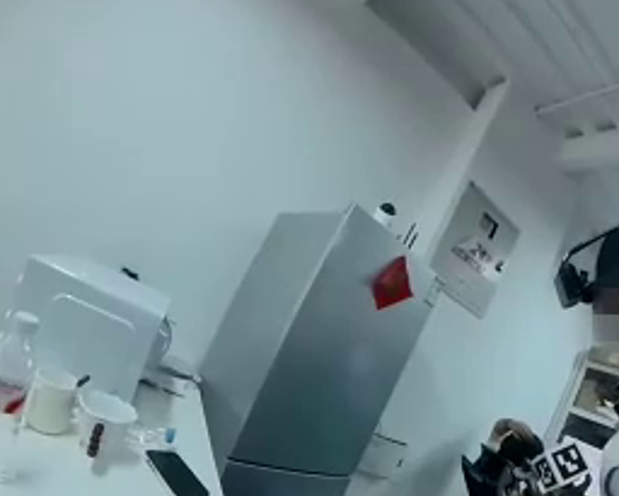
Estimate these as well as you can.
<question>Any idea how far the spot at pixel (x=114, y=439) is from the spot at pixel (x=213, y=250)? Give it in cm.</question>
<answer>100.8 cm</answer>
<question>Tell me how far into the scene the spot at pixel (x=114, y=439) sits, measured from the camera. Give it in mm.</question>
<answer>573 mm</answer>
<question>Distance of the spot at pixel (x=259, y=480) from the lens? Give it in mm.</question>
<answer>995 mm</answer>
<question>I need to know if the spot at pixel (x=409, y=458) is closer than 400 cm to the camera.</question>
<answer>yep</answer>
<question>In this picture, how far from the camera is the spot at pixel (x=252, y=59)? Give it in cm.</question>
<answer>162.7 cm</answer>
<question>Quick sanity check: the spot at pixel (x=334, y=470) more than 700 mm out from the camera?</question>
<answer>yep</answer>
